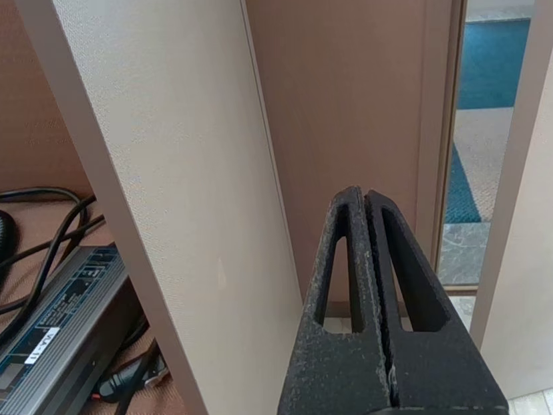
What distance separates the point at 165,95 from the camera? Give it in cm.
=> I'd say 36.3 cm.
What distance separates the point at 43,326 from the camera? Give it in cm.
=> I'd say 44.4 cm.
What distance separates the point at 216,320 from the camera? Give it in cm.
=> I'd say 43.5 cm.
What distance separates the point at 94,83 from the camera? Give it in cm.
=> I'd say 27.3 cm.
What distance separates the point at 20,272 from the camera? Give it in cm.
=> I'd say 59.8 cm.
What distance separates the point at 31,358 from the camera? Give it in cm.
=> I'd say 41.4 cm.
